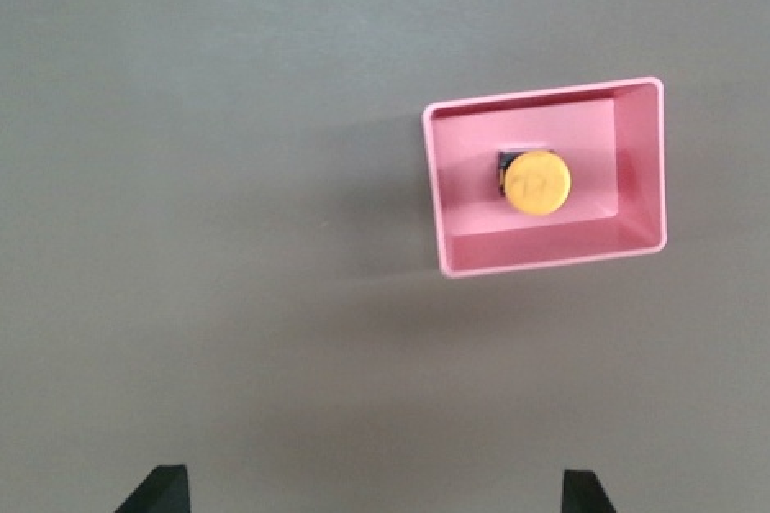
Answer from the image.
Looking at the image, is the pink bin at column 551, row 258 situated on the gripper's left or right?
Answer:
right
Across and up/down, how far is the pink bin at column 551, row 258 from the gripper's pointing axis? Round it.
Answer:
right: 0.10 m, up: 0.03 m
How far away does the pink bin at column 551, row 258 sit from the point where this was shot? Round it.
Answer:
0.41 m
